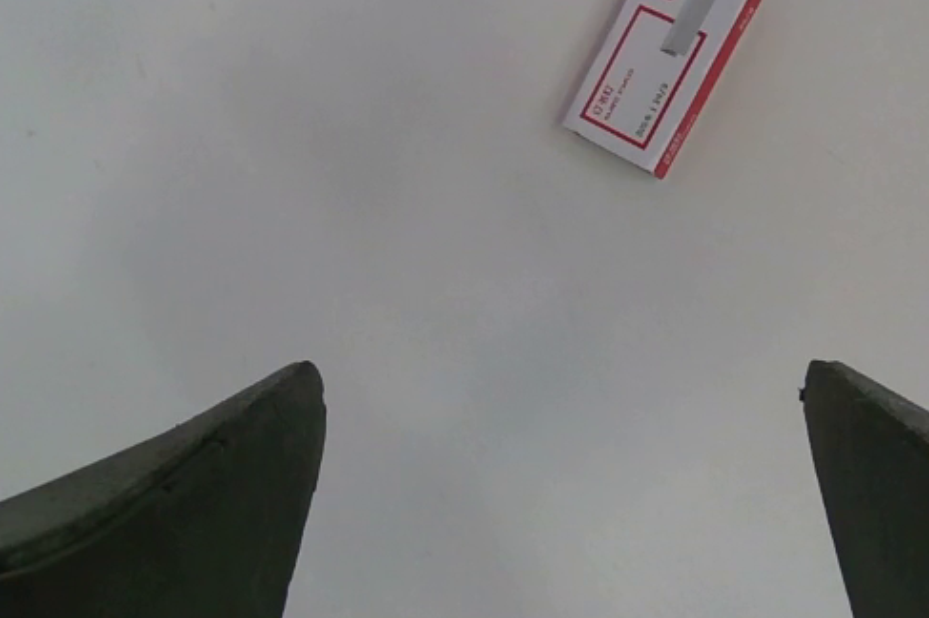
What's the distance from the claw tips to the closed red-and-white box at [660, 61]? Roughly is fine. About 16 centimetres.
